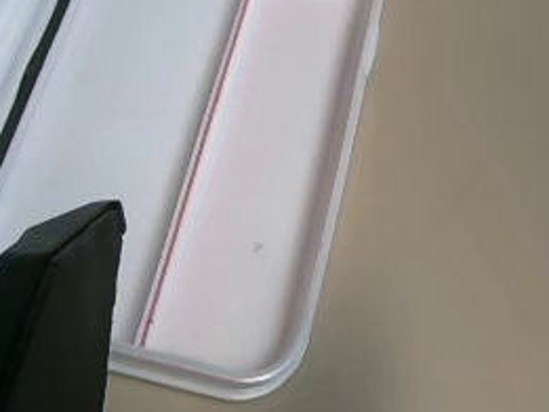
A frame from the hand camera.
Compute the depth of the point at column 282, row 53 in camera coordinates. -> About 24.5 cm.
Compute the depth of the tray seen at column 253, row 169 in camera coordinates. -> About 22.7 cm.
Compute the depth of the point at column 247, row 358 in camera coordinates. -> About 20.5 cm.
